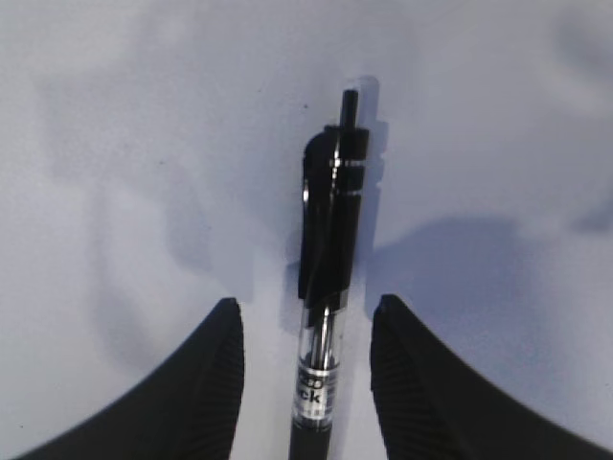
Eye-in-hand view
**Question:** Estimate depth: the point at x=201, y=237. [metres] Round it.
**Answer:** Approx. 0.14 metres.

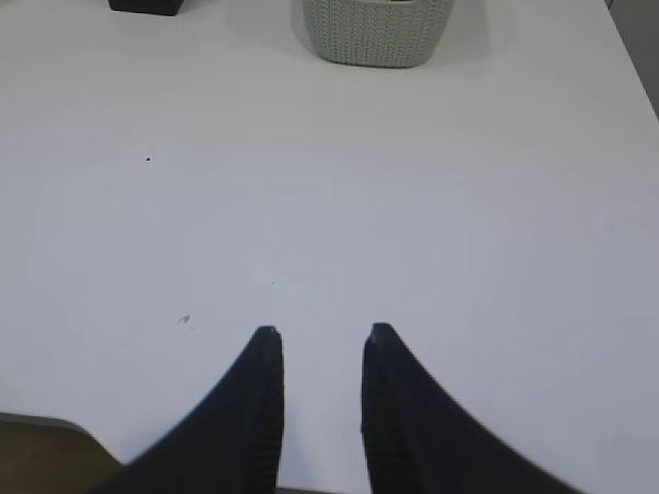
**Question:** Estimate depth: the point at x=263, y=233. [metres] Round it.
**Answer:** Approx. 0.41 metres.

